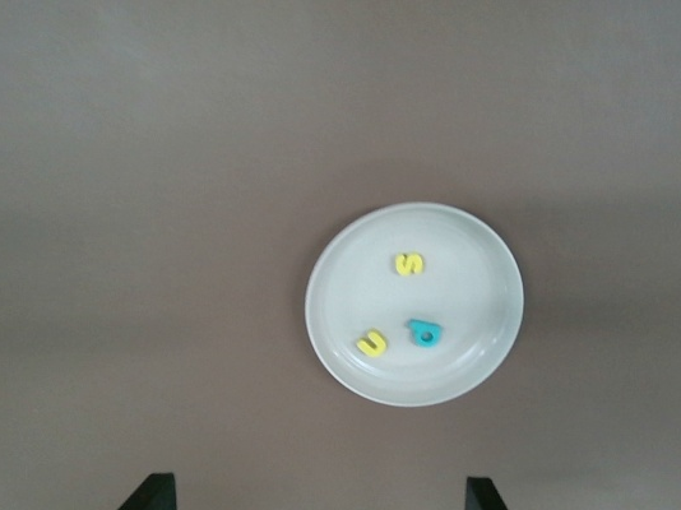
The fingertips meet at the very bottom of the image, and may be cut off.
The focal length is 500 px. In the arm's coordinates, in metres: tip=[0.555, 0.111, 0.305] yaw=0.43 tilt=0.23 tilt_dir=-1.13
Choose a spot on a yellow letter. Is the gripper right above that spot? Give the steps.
Yellow letter: pixel (407, 262)
Spot straight below the gripper: (341, 261)
Gap right in the picture ~ 0.060 m
Gap up in the picture ~ -0.002 m
Picture right, in the arm's axes = (cos(yaw), sin(yaw)) = (cos(0.43), sin(0.43)) = (0.909, 0.417)
Picture up, in the arm's axes = (-sin(yaw), cos(yaw)) = (-0.417, 0.909)
Move = gap right * picture right + gap up * picture up = 0.060 * (0.909, 0.417) + (-0.002) * (-0.417, 0.909) = (0.055, 0.023) m
New position = tip + move = (0.555, 0.111) + (0.055, 0.023) = (0.610, 0.134) m
Length of the move = sqrt(0.055**2 + 0.023**2) = 0.060 m
Lined up (within 0.02 m)? 0.060 >= 0.02, so no
